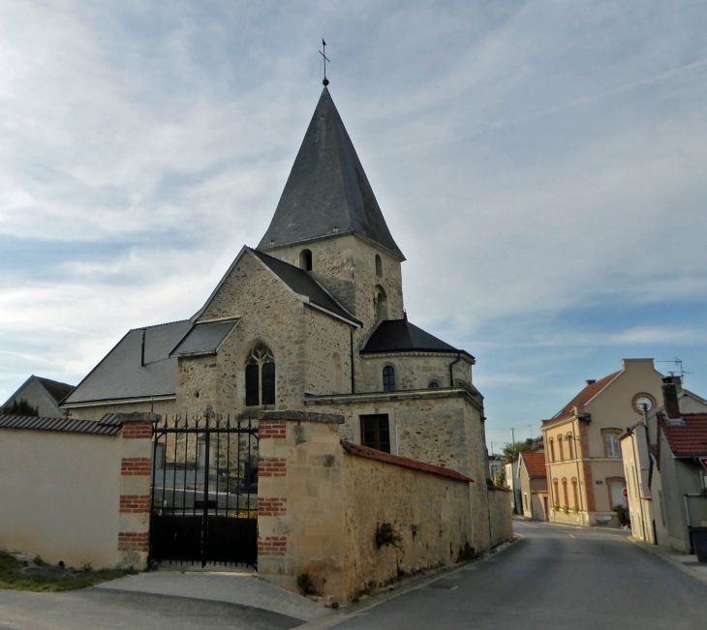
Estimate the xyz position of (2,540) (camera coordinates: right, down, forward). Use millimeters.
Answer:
(-4944, 3178, 9172)

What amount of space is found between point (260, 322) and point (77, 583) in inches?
600

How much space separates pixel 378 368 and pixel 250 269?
20.7ft

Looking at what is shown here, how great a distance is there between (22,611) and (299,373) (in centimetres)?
1515

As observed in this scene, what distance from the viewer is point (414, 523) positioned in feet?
42.6

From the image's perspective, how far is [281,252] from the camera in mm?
29797

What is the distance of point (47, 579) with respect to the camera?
8.38 meters

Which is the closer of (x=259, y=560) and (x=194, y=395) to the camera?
(x=259, y=560)

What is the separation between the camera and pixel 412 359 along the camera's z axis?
83.0 feet

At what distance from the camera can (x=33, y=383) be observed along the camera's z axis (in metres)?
34.7

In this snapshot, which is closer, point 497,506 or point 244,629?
point 244,629

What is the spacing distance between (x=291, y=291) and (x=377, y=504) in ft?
41.3

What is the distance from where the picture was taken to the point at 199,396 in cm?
2227

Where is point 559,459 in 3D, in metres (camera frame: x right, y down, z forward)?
(12.72, 8.92, 40.25)

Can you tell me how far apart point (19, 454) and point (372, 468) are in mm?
5380

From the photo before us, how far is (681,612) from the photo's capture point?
29.0 feet

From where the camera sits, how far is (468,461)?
18.6 m

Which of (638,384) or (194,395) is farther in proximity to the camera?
(638,384)

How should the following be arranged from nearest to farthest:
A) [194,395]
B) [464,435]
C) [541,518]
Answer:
[464,435] < [194,395] < [541,518]

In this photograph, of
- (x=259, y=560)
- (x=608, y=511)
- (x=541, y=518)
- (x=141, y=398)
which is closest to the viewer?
(x=259, y=560)

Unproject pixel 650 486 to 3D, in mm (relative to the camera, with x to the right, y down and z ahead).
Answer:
(10568, 6103, 23188)

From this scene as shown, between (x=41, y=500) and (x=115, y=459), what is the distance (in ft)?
3.84

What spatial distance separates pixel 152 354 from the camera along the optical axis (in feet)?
102
